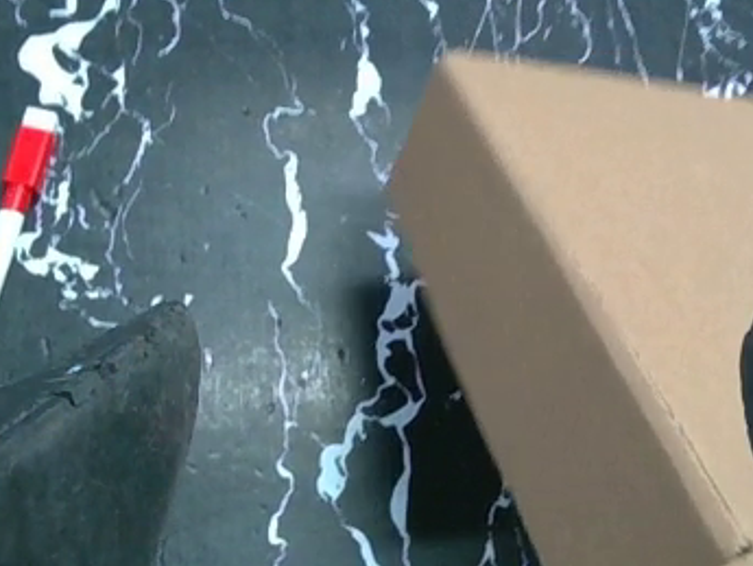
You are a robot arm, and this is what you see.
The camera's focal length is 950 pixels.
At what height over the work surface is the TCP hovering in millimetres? I'd estimate 229 mm.
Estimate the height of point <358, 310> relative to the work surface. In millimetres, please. Its height is 0 mm.
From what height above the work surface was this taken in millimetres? The camera is at 370 mm.
